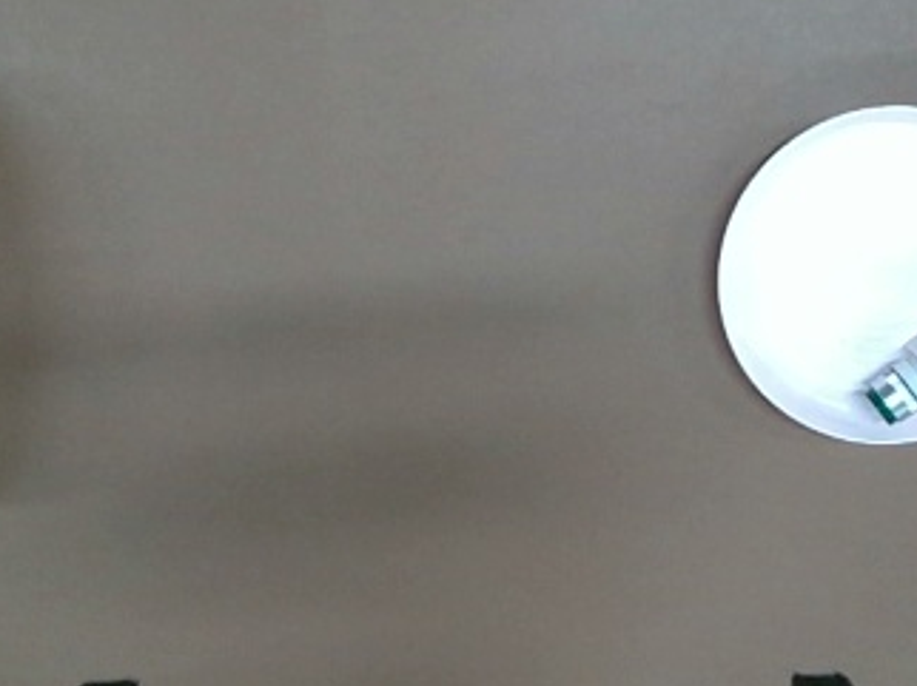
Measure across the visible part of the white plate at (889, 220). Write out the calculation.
Physical span ≈ 18.2 cm
Edge pixels: (889, 109), (889, 442)
Apparent span = 442 − 109 = 333 px
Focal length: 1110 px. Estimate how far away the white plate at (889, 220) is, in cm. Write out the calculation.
Depth = focal length × physical span ÷ apparent span = 1110 × 18.2 ÷ 333 = 60.7 cm
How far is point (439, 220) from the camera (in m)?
0.62
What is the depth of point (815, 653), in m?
0.65
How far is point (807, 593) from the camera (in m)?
0.64
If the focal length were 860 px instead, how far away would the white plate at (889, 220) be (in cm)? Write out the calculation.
Depth = focal length × physical span ÷ apparent span = 860 × 18.2 ÷ 333 = 47.0 cm
